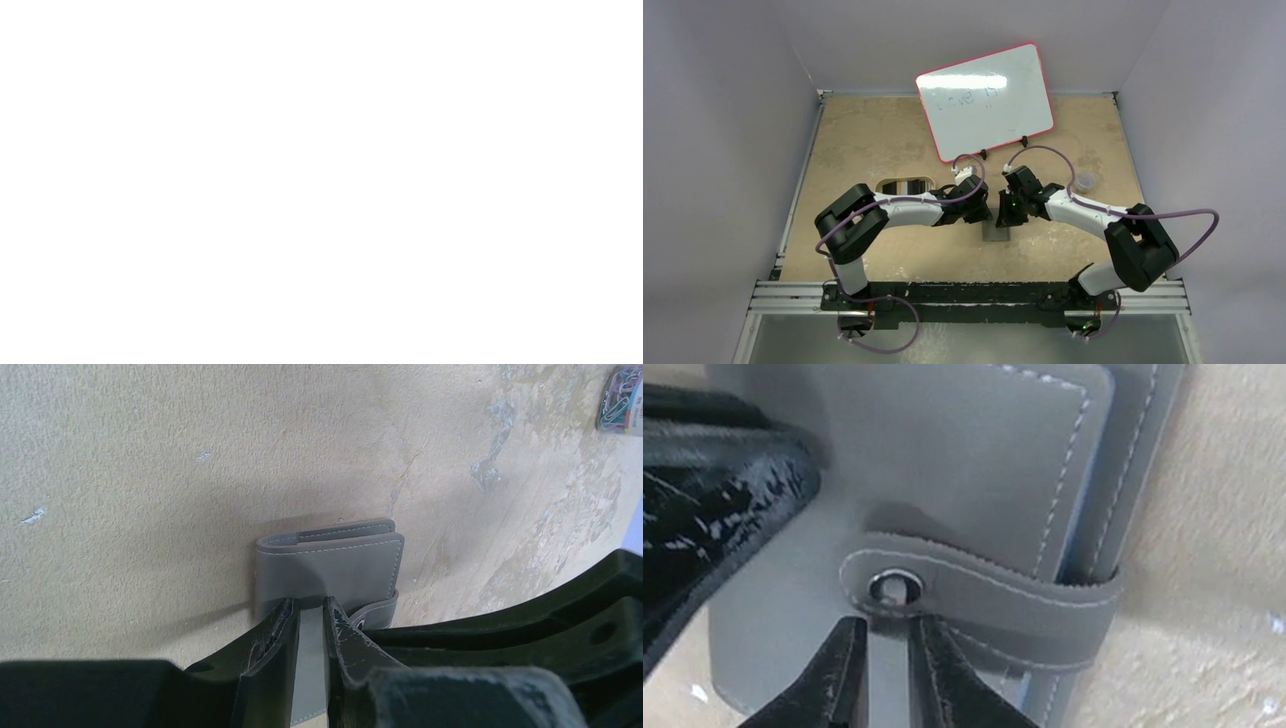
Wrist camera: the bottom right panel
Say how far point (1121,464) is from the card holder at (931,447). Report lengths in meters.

0.032 meters.

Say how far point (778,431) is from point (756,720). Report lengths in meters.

0.061 meters.

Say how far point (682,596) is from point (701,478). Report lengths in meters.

0.020 meters.

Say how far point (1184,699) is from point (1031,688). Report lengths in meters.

0.031 meters.

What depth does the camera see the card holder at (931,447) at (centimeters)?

13.1 centimeters.

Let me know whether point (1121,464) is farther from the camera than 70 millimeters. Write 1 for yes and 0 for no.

1

